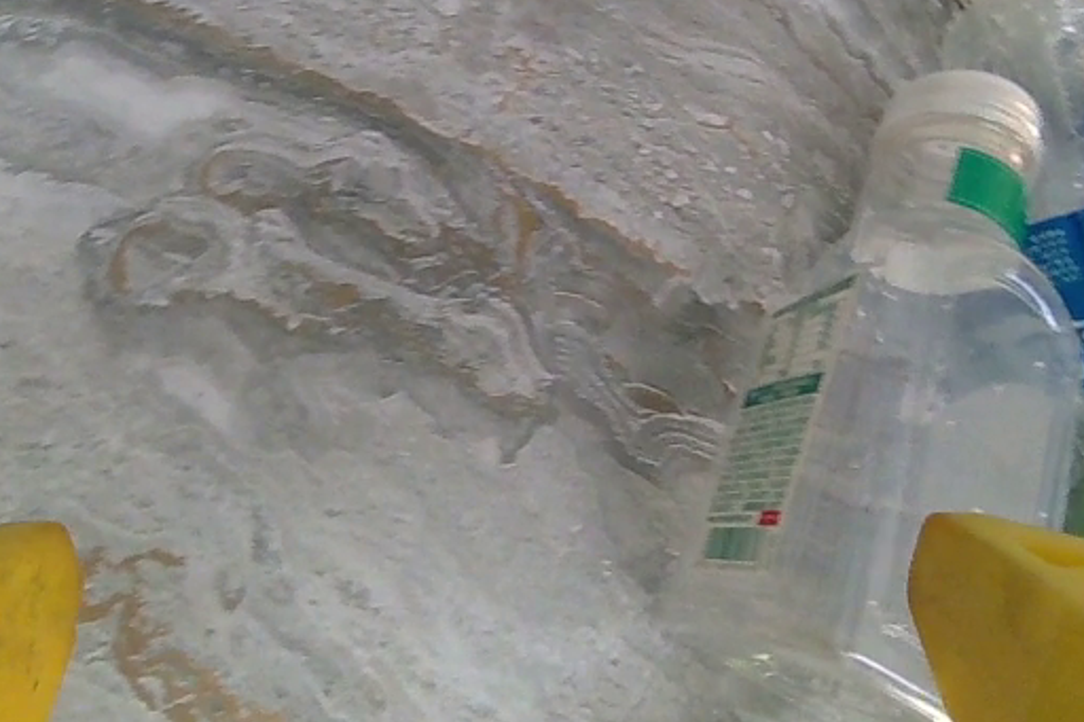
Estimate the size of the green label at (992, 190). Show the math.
Actual size ~ 2.1 cm
Opposite edges: (956, 169), (1025, 211)
Apparent size = sqrt((1025 - 956)**2 + (211 - 169)**2) = 81 px
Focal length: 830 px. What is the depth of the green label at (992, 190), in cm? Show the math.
Depth = focal length * actual size / apparent size = 830 * 2.1 / 81 = 21.5 cm
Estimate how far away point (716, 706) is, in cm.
18.7
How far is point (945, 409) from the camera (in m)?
0.17
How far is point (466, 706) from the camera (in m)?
0.17
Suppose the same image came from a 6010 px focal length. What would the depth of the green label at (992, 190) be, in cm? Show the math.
Depth = focal length * actual size / apparent size = 6010 * 2.1 / 81 = 155.8 cm
